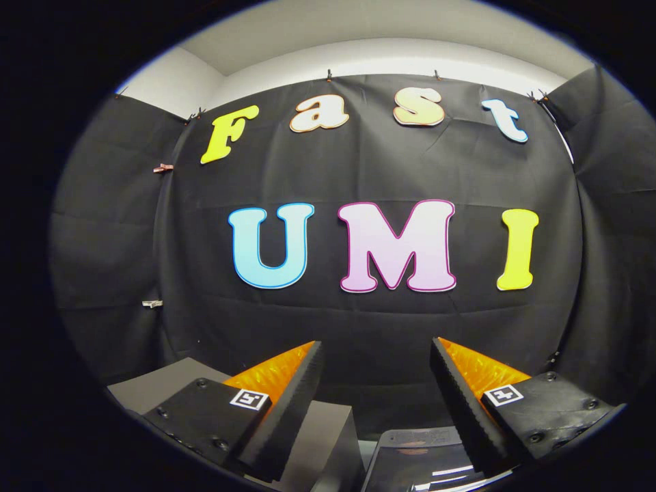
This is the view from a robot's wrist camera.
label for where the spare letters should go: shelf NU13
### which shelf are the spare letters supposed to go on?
they go on shelf NU13.

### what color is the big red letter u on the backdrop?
blue

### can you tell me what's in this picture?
a two-fingered gripper with orange parts points at a black cloth backdrop with colorful letters spelling "fast umi".

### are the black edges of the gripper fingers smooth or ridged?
ridged

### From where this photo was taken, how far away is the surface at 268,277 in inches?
30.7 inches

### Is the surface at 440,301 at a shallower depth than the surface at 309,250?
yes

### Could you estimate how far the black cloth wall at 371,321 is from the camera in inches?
26.6 inches

